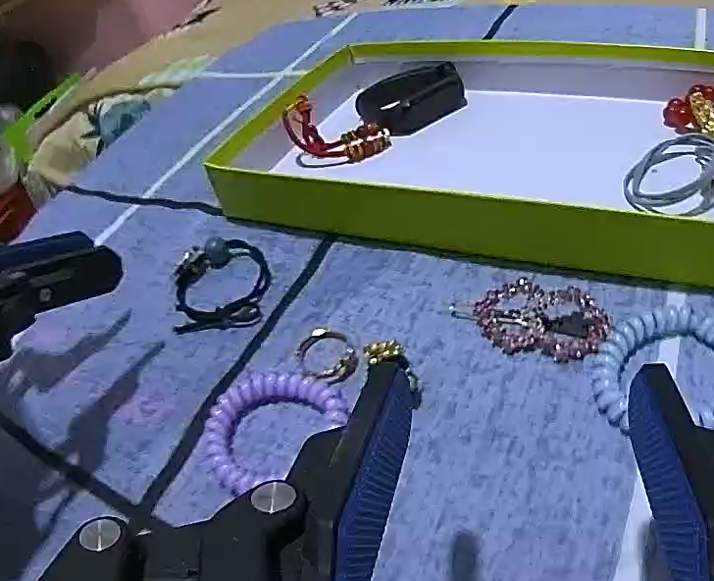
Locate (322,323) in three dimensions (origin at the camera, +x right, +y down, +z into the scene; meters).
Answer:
(-0.014, 0.013, 0.245)

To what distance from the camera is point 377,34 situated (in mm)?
476

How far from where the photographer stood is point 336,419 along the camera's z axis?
204 millimetres

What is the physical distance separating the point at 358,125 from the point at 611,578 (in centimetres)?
29.2

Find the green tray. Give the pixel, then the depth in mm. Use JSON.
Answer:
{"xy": [501, 230], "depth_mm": 229}

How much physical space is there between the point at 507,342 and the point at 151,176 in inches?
11.20

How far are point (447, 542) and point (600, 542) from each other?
0.044 m

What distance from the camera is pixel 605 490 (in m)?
0.161

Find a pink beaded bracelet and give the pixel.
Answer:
(537, 321)

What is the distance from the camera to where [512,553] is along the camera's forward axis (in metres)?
0.157

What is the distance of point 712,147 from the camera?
234mm

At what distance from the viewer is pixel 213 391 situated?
0.770ft

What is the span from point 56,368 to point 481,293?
20.9 cm

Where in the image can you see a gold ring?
(326, 353)

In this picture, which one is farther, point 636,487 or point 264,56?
point 264,56

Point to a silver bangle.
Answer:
[677,175]

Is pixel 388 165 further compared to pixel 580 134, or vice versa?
pixel 388 165

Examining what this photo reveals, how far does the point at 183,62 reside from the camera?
2.467ft

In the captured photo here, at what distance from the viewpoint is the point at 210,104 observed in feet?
1.509

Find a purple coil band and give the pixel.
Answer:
(275, 416)

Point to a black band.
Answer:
(413, 94)

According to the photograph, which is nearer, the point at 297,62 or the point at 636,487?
the point at 636,487

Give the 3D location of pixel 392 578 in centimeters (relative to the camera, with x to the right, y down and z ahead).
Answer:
(0.6, 8.3, 16.2)
